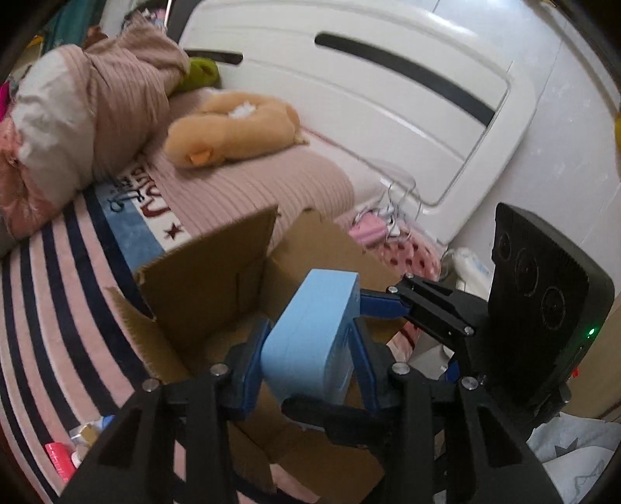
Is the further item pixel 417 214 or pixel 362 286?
pixel 417 214

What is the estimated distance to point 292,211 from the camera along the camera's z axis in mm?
360

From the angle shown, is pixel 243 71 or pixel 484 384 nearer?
pixel 484 384

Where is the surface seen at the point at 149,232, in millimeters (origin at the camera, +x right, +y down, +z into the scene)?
(-283, -54, 348)

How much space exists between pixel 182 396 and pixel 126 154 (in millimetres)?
575

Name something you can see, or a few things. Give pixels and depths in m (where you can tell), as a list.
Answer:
- cardboard box (210, 279): 0.196 m
- tan plush toy (229, 132): 0.365 m
- rolled blanket (89, 105)
- striped bedspread (51, 310)
- white headboard (388, 97): 0.467 m
- blue box (311, 333): 0.098 m

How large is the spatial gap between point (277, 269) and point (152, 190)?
375 millimetres

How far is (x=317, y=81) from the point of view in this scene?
534 millimetres

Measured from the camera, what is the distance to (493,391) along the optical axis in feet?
0.299

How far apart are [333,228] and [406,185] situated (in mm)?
425

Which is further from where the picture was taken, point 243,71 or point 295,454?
point 243,71

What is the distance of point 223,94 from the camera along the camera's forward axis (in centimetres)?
47.7

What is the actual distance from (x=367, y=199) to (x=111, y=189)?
1.906ft

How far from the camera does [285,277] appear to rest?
0.803ft

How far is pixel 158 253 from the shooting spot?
0.329 meters

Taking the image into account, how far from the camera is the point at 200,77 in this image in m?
0.515

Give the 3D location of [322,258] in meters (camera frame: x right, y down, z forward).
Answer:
(0.012, -0.004, 0.230)

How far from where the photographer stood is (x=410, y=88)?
16.80 inches
